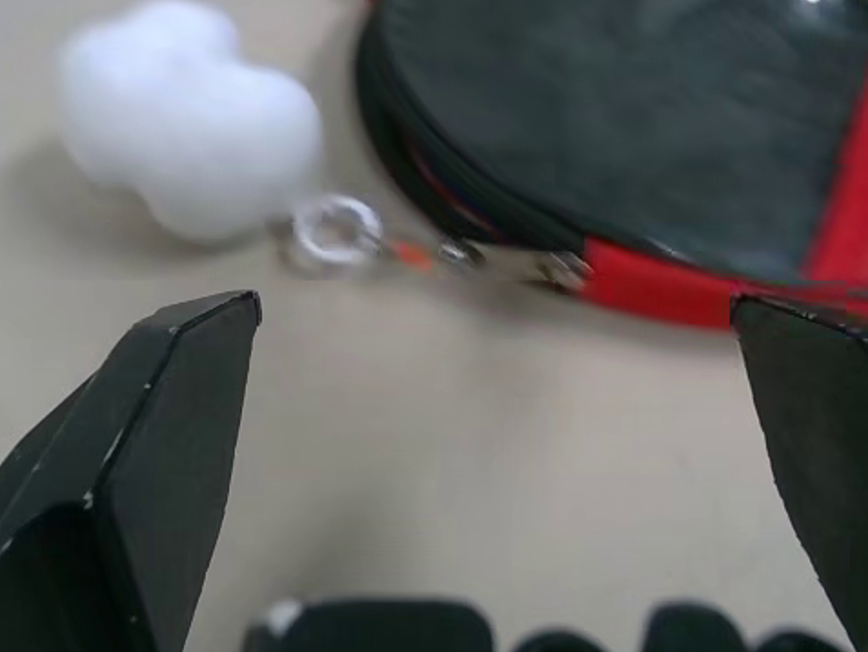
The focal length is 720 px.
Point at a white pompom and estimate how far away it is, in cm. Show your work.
Position in the image: (210, 133)
Opposite edges: (85, 29), (283, 212)
Size in pixels = √((283 − 85)² + (212 − 29)²) = 270 px
Physical size ≈ 6.3 cm
Distance = focal length × physical size / size in pixels = 720 × 6.3 / 270 = 16.8 cm
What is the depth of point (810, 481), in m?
0.083
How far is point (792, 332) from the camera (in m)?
0.089
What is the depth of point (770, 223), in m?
0.188
